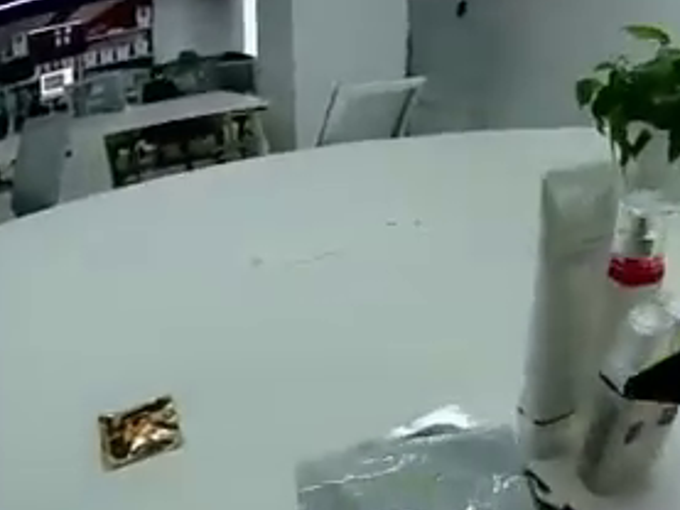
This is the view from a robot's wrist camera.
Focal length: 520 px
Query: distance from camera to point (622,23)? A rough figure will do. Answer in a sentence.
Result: Point (622,23) is at a depth of 2.3 m.
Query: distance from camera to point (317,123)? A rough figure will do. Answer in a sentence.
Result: Point (317,123) is at a depth of 3.0 m.
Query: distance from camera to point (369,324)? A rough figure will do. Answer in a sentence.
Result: Point (369,324) is at a depth of 0.5 m.
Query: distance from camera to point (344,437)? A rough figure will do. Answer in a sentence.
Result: Point (344,437) is at a depth of 0.3 m.
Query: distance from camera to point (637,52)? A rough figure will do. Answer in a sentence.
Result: Point (637,52) is at a depth of 2.2 m.
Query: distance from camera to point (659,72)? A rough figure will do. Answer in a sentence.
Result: Point (659,72) is at a depth of 0.8 m.
